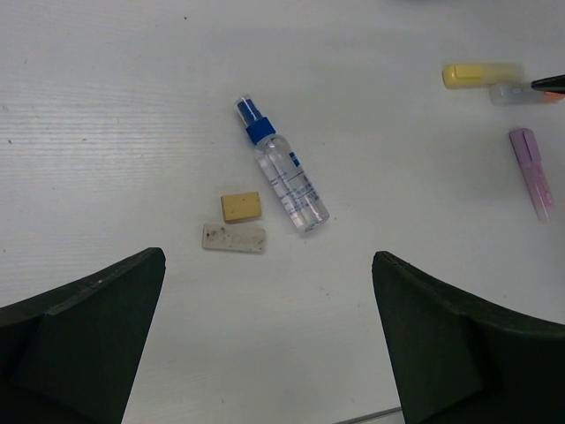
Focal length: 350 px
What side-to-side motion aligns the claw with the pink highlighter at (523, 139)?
Right 29.6 cm
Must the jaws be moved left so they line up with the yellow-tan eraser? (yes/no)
Yes
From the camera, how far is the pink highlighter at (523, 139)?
40.7 cm
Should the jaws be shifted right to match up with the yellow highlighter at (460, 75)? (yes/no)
Yes
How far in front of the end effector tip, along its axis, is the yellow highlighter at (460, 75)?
28.4 cm
